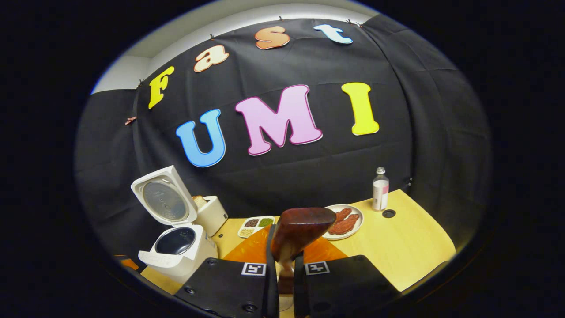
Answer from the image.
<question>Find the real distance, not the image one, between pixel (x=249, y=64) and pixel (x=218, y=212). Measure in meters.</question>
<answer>0.898 m</answer>
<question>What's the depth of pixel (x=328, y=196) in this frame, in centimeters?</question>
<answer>70.0 cm</answer>
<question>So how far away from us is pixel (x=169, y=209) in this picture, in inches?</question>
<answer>15.0 in</answer>
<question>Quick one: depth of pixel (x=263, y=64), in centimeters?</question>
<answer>57.1 cm</answer>
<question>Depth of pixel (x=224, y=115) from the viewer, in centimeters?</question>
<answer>64.0 cm</answer>
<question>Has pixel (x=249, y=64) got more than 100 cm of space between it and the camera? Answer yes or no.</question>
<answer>No</answer>
